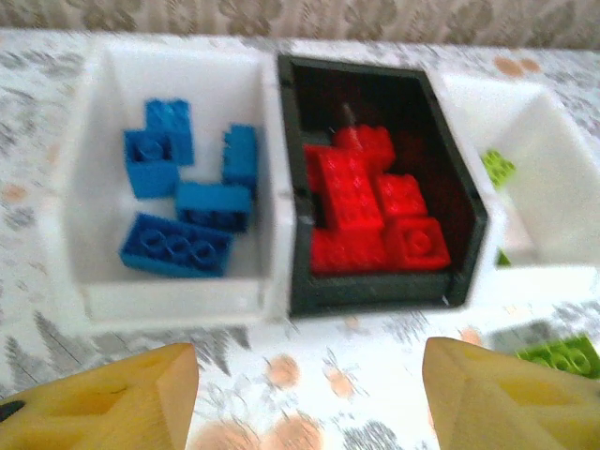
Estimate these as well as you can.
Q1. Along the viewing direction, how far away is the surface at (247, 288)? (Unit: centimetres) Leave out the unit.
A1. 20.4

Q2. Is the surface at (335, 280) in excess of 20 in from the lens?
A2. no

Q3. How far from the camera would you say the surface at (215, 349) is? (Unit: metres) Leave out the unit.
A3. 0.226

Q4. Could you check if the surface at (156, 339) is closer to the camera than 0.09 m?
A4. no

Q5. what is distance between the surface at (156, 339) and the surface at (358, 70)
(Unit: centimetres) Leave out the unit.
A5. 23.3

